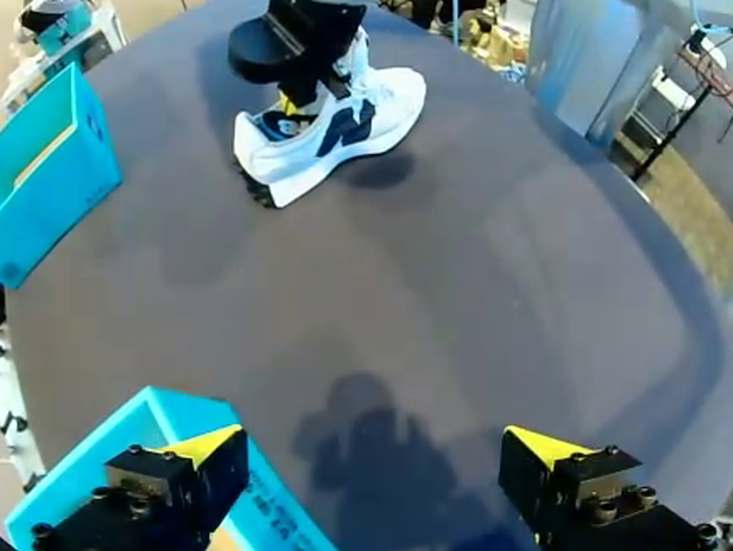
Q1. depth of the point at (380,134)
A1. 44.2 cm.

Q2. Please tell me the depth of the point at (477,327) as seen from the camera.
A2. 36.9 cm.

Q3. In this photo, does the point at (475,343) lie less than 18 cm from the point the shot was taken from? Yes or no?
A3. no

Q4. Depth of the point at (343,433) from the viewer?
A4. The depth is 32.9 cm.

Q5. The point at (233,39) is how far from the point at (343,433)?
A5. I'd say 38.5 cm.

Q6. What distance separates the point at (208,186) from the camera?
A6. Roughly 45.7 cm from the viewpoint.

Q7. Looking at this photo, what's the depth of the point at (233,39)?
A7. Its depth is about 24.9 cm.

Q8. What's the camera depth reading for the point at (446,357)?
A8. Looks like 35.7 cm.

